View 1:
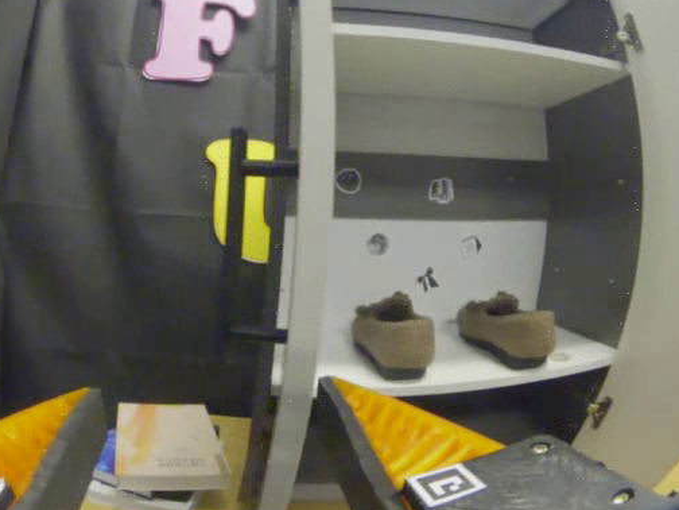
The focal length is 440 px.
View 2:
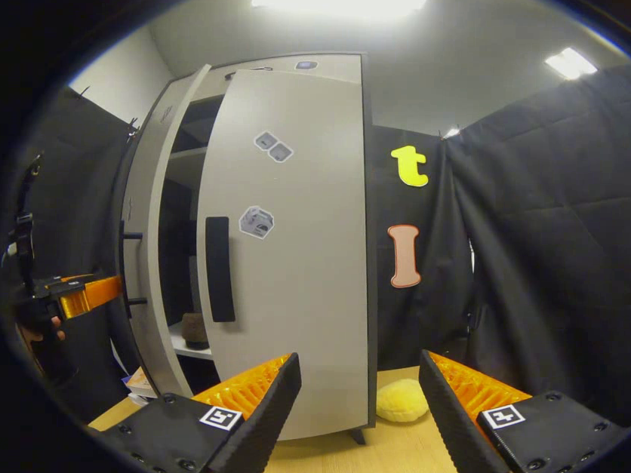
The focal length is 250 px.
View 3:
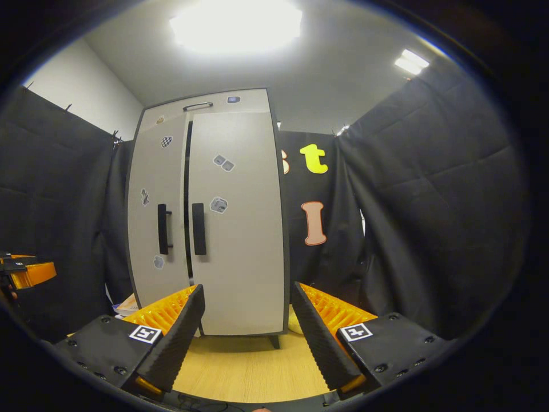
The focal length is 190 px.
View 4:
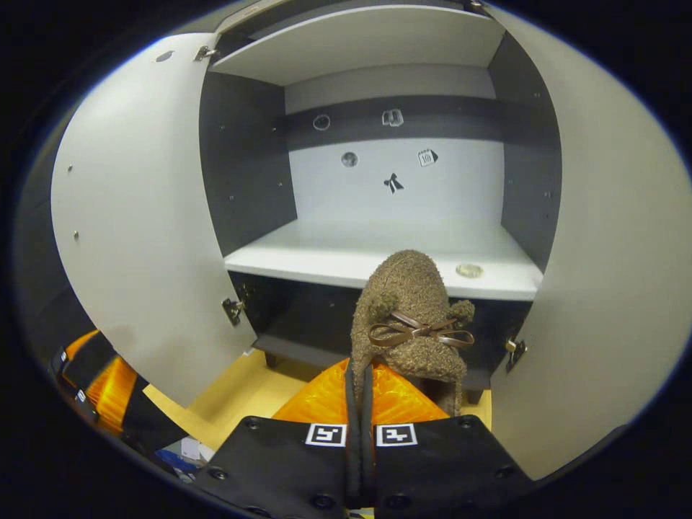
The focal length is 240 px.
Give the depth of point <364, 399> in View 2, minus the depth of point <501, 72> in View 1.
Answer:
-0.251 metres.
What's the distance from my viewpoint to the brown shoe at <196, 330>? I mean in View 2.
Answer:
Approx. 0.405 metres.
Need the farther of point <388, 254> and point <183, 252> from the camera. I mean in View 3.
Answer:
Point <388, 254>.
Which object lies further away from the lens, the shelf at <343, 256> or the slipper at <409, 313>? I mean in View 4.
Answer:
The shelf.
